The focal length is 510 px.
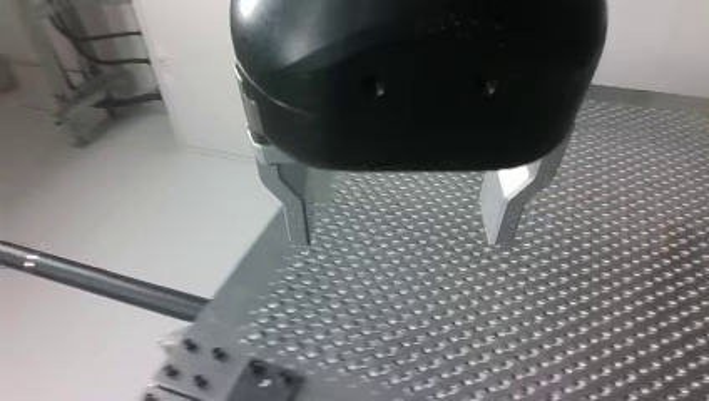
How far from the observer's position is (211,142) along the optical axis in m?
1.928

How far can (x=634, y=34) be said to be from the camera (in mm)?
1185

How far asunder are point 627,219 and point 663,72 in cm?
81.8

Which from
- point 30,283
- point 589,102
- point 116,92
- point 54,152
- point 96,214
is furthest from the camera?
point 116,92

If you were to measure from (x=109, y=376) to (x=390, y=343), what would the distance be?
1157mm

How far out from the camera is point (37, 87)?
7.421 ft

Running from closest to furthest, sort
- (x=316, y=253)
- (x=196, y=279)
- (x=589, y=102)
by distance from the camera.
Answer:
(x=316, y=253)
(x=589, y=102)
(x=196, y=279)

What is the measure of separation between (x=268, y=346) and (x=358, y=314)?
0.091 m

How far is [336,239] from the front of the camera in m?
0.581

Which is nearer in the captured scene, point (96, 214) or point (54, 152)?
point (96, 214)

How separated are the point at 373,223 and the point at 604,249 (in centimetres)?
25.6

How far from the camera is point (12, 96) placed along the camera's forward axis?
2.376 metres

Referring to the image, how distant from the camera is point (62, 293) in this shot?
1.579 m

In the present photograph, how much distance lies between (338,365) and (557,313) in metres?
0.216

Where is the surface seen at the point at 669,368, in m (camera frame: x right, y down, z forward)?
(0.267, 0.132, 0.440)

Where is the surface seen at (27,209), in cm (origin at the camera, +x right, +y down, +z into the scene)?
(-118.1, -2.4, 180.9)

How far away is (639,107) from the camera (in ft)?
2.586

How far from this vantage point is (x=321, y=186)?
661 mm

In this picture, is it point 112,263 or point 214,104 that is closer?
point 112,263

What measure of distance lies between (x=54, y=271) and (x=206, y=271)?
936 mm

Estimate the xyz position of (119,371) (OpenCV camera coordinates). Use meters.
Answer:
(-0.640, 0.414, 1.356)

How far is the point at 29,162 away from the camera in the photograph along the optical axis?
6.649ft
